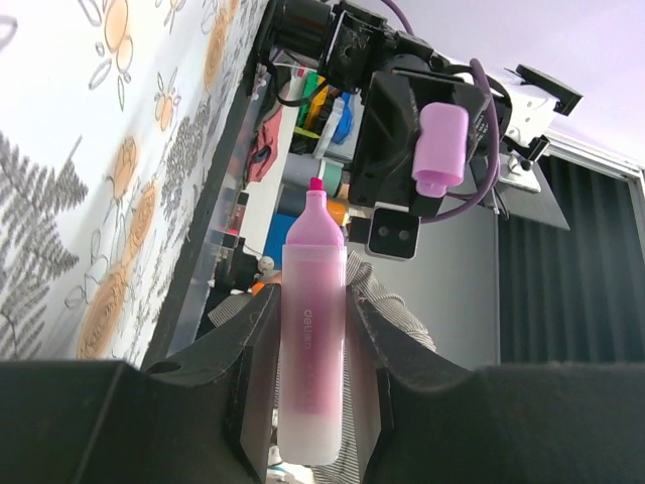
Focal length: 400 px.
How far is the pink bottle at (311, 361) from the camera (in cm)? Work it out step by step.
Physical size ≈ 9.9 cm
Edge pixels: (309, 464), (316, 179)
Apparent size = √((316 − 309)² + (464 − 179)²) = 285 px
Distance from the camera = focal length × physical size / apparent size = 400 × 9.9 / 285 = 13.9 cm
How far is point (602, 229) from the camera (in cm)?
273.5
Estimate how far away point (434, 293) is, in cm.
292.0
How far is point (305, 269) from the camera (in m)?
0.137
